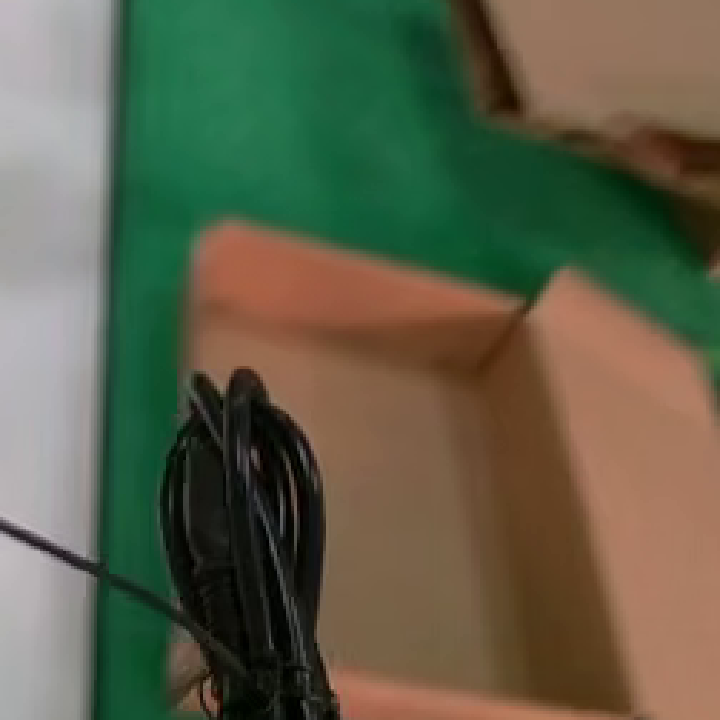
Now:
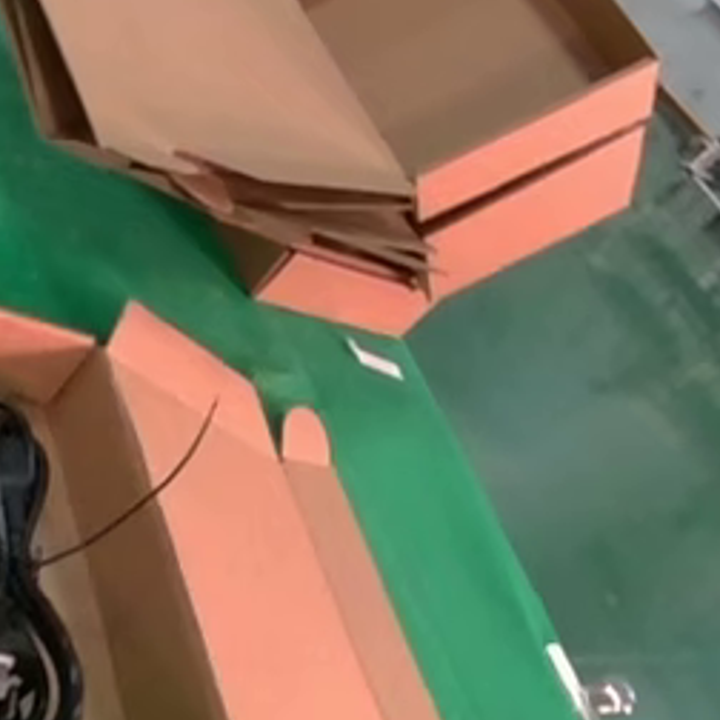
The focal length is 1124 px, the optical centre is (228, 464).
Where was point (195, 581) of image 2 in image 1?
[608, 536]
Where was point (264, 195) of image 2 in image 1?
[713, 157]
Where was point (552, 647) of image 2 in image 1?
out of view
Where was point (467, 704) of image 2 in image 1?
out of view
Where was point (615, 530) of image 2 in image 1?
out of view
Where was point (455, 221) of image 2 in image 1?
out of view
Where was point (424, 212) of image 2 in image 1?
out of view
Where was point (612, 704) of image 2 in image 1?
out of view
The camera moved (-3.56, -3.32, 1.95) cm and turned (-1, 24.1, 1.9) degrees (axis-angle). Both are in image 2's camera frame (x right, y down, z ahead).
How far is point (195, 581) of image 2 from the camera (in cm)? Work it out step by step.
In image 1: (608, 536)
Lens distortion: small
Without the rotation = (608, 536) rotated by (1, -24.1, -1.9) degrees = (123, 509)
Shift in x = 123 - 195 = -72 px
Pixels from centre = 123 - 228 = -105 px
Depth = (focal length * move right - pixels from centre * move ahead) / shift = (1124 * (-3.56) - (-105) * 1.95) / (-72) = (-4001.44 - (-204.75)) / (-72) = -3796.69 / (-72) = 52.7 cm
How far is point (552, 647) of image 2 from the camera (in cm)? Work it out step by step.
In image 1: out of view, so can't triangulate
Depth ≈ 79.6 cm
